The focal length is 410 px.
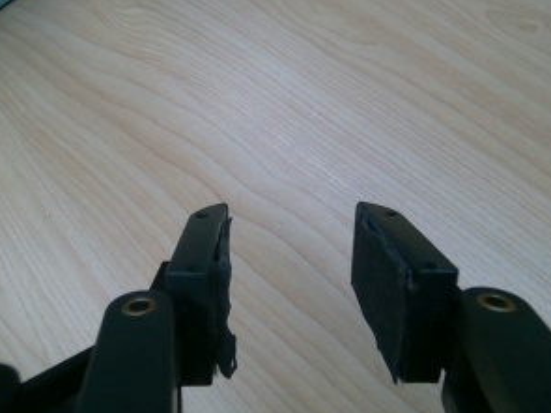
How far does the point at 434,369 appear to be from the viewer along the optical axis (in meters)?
0.08

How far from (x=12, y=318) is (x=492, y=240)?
221 mm

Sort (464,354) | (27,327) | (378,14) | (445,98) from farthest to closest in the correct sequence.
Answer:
(378,14), (445,98), (27,327), (464,354)

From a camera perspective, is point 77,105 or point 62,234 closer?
point 62,234

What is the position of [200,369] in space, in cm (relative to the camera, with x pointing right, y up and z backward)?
(-1.4, -3.1, -7.6)

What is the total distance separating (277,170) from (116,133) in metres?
0.09

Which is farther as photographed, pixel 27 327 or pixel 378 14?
pixel 378 14

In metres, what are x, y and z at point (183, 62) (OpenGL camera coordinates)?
(-0.054, 0.084, -0.234)

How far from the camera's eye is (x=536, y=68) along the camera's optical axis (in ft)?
0.72

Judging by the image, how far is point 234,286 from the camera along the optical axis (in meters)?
0.18

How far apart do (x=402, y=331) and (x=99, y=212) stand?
0.17 m

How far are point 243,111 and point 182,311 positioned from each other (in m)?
0.16

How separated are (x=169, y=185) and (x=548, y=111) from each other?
195 millimetres

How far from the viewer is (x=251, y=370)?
0.548 ft

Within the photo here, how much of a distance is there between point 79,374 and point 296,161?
15.5 cm

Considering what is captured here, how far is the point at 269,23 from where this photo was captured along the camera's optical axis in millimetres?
243

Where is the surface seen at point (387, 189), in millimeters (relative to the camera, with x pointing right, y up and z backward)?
(53, 8, -197)

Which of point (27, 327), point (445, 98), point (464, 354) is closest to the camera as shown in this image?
point (464, 354)

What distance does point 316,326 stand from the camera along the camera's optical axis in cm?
17.3

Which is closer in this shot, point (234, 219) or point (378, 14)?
point (234, 219)

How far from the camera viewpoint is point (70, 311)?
18.0 centimetres

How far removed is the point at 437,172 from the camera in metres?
0.20

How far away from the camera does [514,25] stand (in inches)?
9.16
